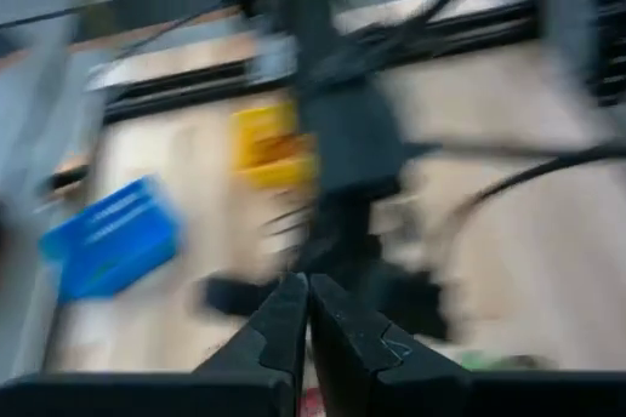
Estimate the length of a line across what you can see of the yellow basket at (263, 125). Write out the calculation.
Actual size ≈ 12.2 cm
Edges: (267, 106), (277, 187)
Size in the image = sqrt((277 - 267)^2 + (187 - 106)^2) = 82 px
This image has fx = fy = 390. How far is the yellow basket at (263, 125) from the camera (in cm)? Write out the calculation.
Distance from the camera = focal length * actual size / size in the image = 390 * 12.2 / 82 = 58.0 cm
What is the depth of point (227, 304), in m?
0.226
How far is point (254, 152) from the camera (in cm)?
59.0
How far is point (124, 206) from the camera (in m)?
0.548
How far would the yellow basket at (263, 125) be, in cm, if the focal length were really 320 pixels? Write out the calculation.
Distance from the camera = focal length * actual size / size in the image = 320 * 12.2 / 82 = 47.6 cm
